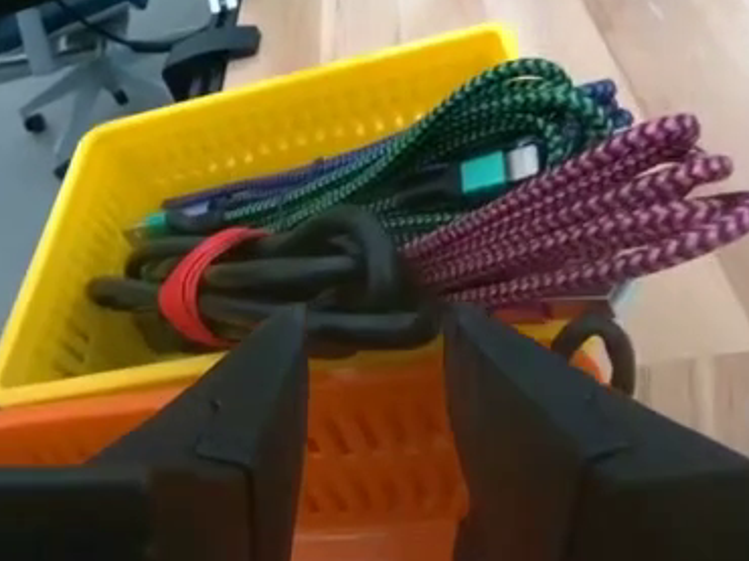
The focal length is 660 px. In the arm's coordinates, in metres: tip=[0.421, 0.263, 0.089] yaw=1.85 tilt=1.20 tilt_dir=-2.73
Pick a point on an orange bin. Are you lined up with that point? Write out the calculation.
Orange bin: at (365, 454)
Going straight down, the gripper lands at: (434, 454)
Gap right in the image: about -0.015 m
Gap up in the image: about 0.004 m
Image right, in the arm's axes = (cos(yaw), sin(yaw)) = (cos(1.85), sin(1.85)) = (-0.276, 0.961)
Image up, in the arm's axes = (-sin(yaw), cos(yaw)) = (-0.961, -0.276)
Move = gap right * image right + gap up * image up = -0.015 * (-0.276, 0.961) + 0.004 * (-0.961, -0.276) = (0.000, -0.016) m
New position = tip + move = (0.421, 0.263) + (0.000, -0.016) = (0.421, 0.247) m
Distance to move = sqrt(0.000^2 + (-0.016)^2) = 0.016 m
Lined up (within 0.02 m)? 0.016 < 0.02, so yes
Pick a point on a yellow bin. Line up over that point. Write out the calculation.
Yellow bin: at (282, 152)
Going straight down, the gripper lands at: (434, 454)
Gap right in the image: about -0.039 m
Gap up in the image: about 0.117 m
Image right, in the arm's axes = (cos(yaw), sin(yaw)) = (cos(1.85), sin(1.85)) = (-0.276, 0.961)
Image up, in the arm's axes = (-sin(yaw), cos(yaw)) = (-0.961, -0.276)
Move = gap right * image right + gap up * image up = -0.039 * (-0.276, 0.961) + 0.117 * (-0.961, -0.276) = (-0.102, -0.070) m
New position = tip + move = (0.421, 0.263) + (-0.102, -0.070) = (0.319, 0.193) m
Distance to move = sqrt((-0.102)^2 + (-0.070)^2) = 0.124 m
Lined up to begin with (within 0.02 m)? 0.124 >= 0.02, so no
